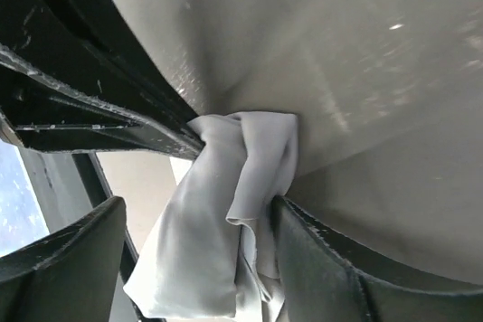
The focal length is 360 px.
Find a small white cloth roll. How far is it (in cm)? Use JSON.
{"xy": [206, 262], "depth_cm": 14.5}
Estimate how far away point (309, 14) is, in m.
0.122
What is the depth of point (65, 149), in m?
0.155
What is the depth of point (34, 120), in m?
0.134
